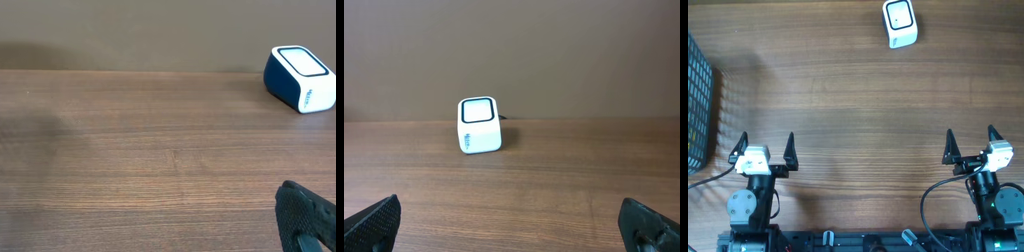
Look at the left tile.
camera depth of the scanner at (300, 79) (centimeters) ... 47.1
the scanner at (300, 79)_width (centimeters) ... 14.0
